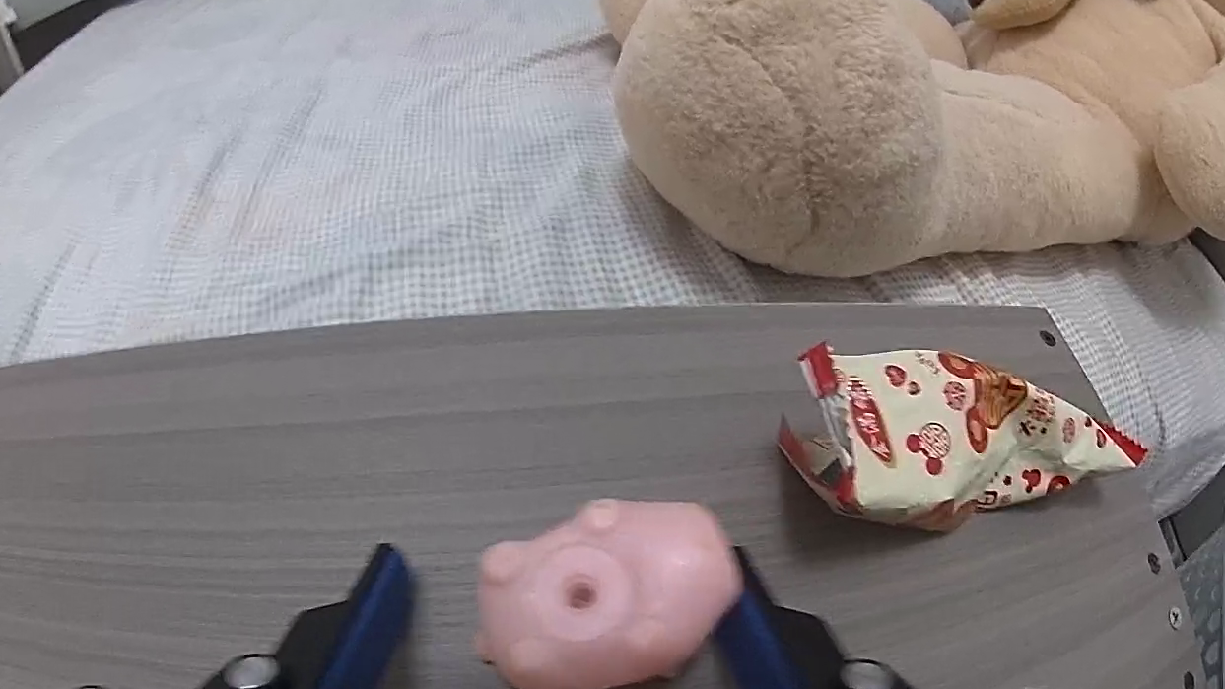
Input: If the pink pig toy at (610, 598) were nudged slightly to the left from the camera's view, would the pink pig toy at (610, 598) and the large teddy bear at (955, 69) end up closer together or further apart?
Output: further apart
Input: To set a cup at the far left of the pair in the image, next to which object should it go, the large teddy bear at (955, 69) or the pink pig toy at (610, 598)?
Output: the pink pig toy
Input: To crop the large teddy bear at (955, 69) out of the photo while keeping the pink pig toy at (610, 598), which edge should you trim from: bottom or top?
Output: top
